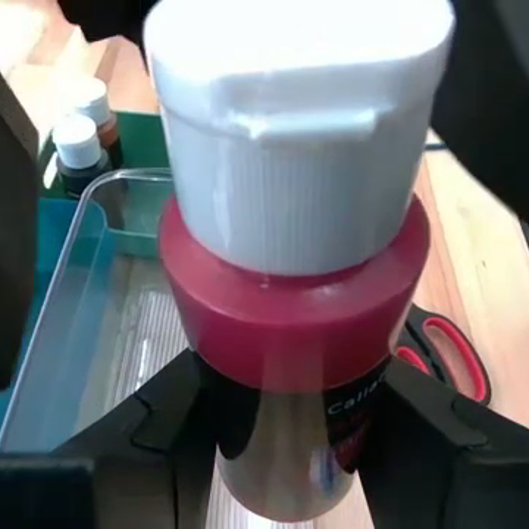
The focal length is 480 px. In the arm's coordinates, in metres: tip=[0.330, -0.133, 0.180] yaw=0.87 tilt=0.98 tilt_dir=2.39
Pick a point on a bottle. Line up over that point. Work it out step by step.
Bottle: at (91, 93)
Spot straight below the gripper: (230, 505)
Offset right in the image ≈ -0.100 m
Offset up in the image ≈ 0.229 m
Image right, in the arm's axes = (cos(yaw), sin(yaw)) = (cos(0.87), sin(0.87)) = (0.645, 0.764)
Image up, in the arm's axes = (-sin(yaw), cos(yaw)) = (-0.764, 0.645)
Move = offset right × image right + offset up × image up = -0.100 × (0.645, 0.764) + 0.229 × (-0.764, 0.645) = (-0.239, 0.071) m
Goal = tip + move = (0.330, -0.133) + (-0.239, 0.071) = (0.091, -0.062) m
Distance to move = √((-0.239)² + 0.071²) = 0.249 m
Lined up to begin with (within 0.02 m)? 0.249 ≥ 0.02, so no
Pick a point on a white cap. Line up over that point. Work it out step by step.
White cap: at (75, 138)
Spot straight below the gripper: (230, 505)
Offset right in the image ≈ -0.102 m
Offset up in the image ≈ 0.183 m
Image right, in the arm's axes = (cos(yaw), sin(yaw)) = (cos(0.87), sin(0.87)) = (0.645, 0.764)
Image up, in the arm's axes = (-sin(yaw), cos(yaw)) = (-0.764, 0.645)
Move = offset right × image right + offset up × image up = -0.102 × (0.645, 0.764) + 0.183 × (-0.764, 0.645) = (-0.206, 0.040) m
Goal = tip + move = (0.330, -0.133) + (-0.206, 0.040) = (0.124, -0.093) m
Distance to move = √((-0.206)² + 0.040²) = 0.210 m
Lined up to begin with (within 0.02 m)? 0.210 ≥ 0.02, so no
